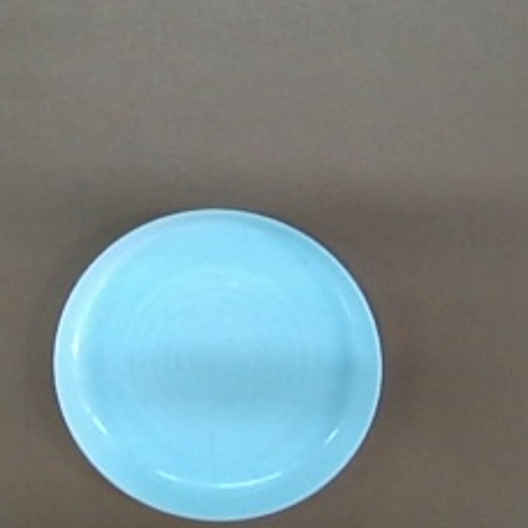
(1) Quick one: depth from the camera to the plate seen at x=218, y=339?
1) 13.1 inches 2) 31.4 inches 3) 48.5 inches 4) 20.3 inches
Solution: 4) 20.3 inches
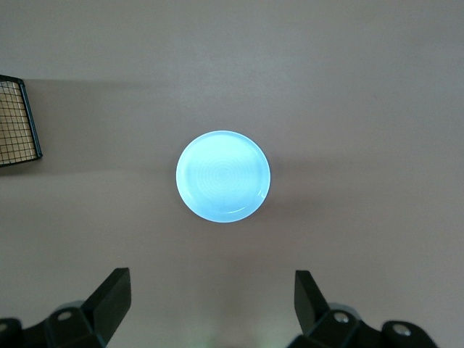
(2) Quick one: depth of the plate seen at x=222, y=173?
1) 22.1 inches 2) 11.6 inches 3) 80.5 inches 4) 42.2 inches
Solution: 1) 22.1 inches
